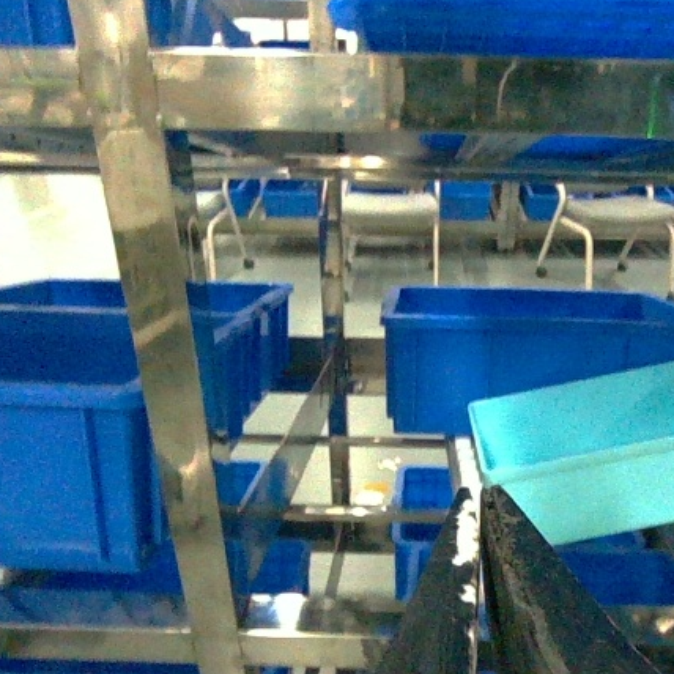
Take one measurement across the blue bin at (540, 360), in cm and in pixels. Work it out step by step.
Actual size ≈ 39.0 cm
Endpoints: (388, 360), (666, 360)
Size in the image = 666 - 388 = 278 px
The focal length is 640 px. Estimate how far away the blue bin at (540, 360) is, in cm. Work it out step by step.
Depth = focal length * actual size / size in the image = 640 * 39.0 / 278 = 89.8 cm
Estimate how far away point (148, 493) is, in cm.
53.8
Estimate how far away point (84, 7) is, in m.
0.29
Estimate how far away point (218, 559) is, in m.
0.46
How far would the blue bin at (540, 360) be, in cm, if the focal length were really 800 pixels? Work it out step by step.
Depth = focal length * actual size / size in the image = 800 * 39.0 / 278 = 112.2 cm
